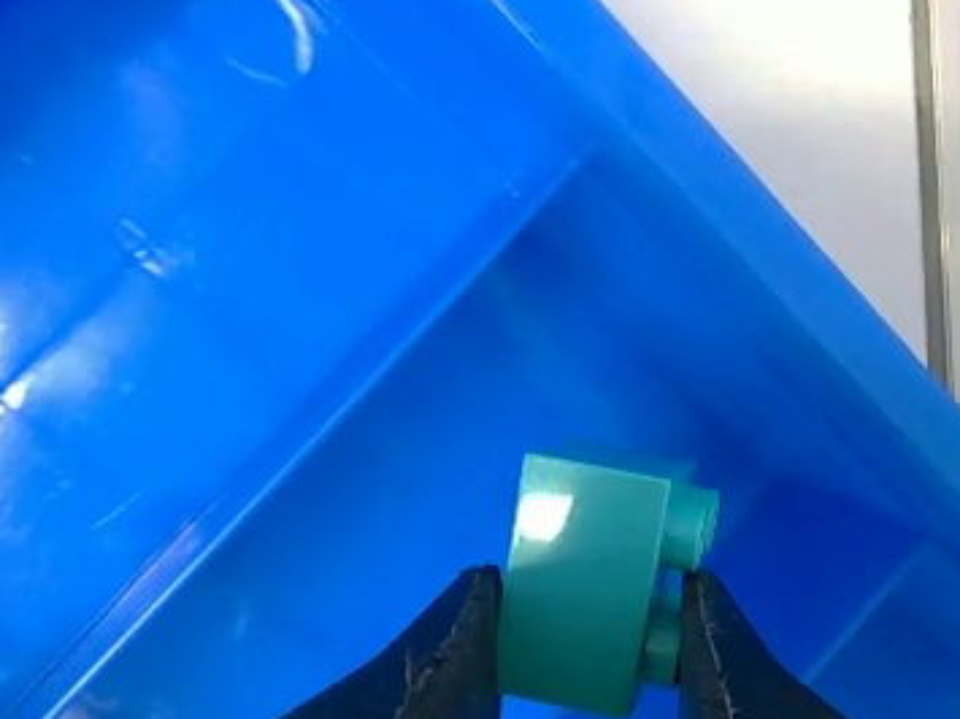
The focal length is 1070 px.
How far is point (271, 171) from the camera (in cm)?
19.1
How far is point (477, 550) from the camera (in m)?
0.21
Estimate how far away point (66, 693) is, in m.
0.17
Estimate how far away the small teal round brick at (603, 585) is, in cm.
14.4
